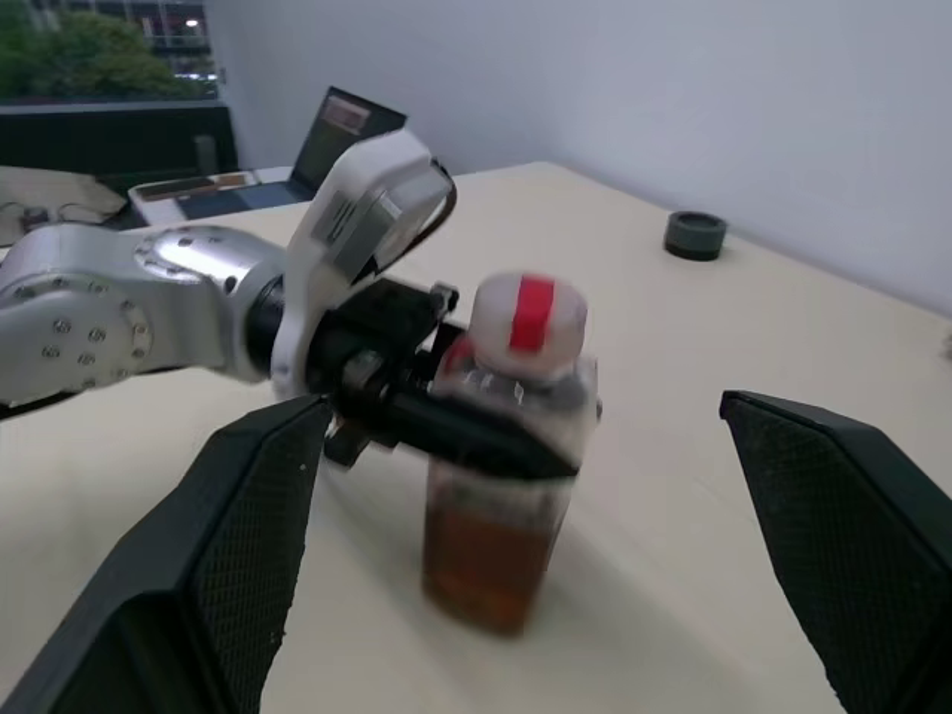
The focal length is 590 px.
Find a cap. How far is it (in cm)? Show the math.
Position in the image: (527, 326)
Endpoints: (472, 318), (584, 333)
Size in the image = √((584 - 472)² + (333 - 318)²) = 113 px
True size ≈ 4.0 cm
Distance from the camera = focal length · true size / size in the image = 590 · 4.0 / 113 = 20.9 cm
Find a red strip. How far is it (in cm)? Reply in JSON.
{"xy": [537, 290], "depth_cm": 21.0}
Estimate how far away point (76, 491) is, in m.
0.33
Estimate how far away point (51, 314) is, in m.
0.22
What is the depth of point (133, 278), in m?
0.24
